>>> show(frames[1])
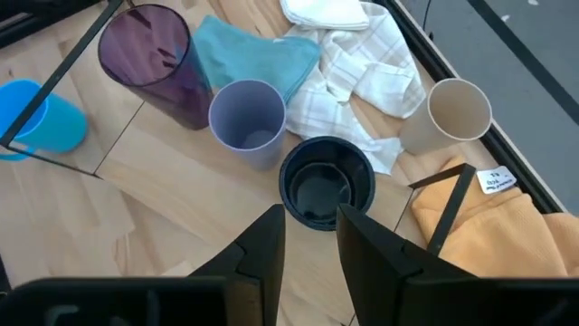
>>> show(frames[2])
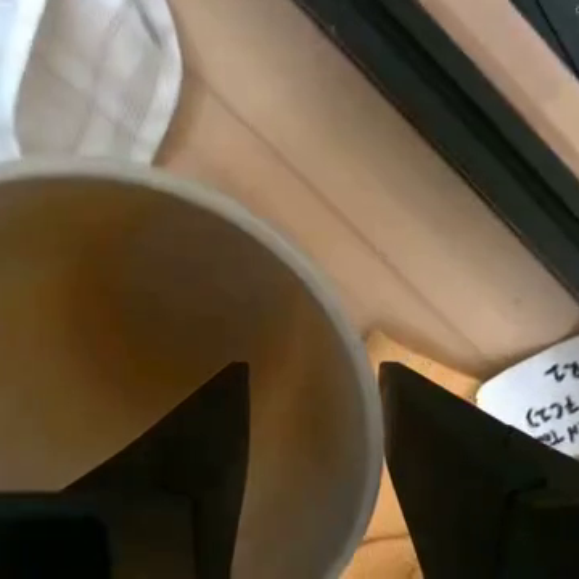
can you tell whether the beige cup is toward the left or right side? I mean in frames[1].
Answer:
right
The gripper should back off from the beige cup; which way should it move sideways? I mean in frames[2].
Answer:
right
